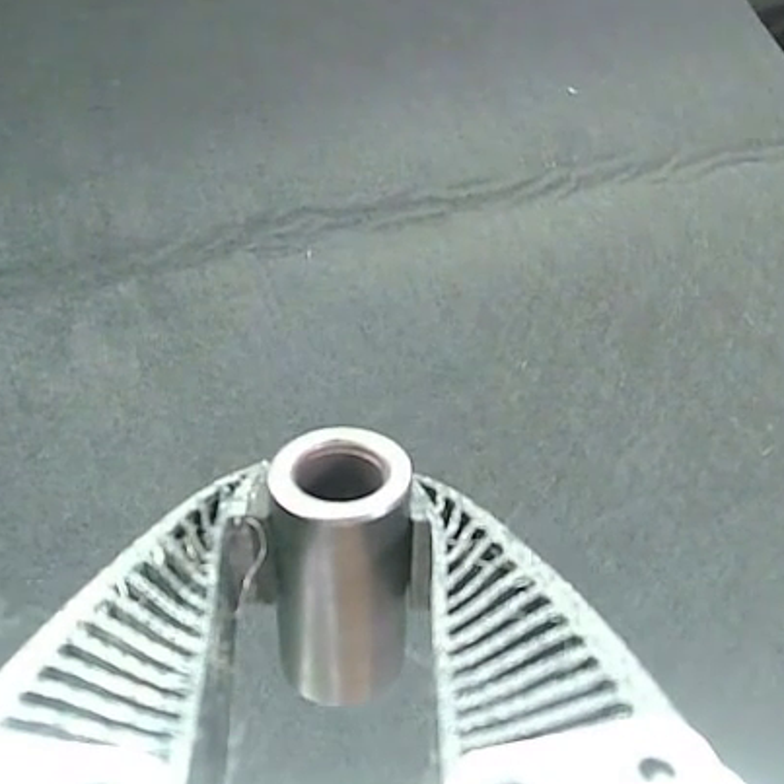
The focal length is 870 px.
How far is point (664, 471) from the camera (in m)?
0.353
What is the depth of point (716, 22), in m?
0.510
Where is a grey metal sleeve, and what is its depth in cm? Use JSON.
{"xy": [337, 565], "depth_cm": 12.2}
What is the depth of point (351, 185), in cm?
37.1
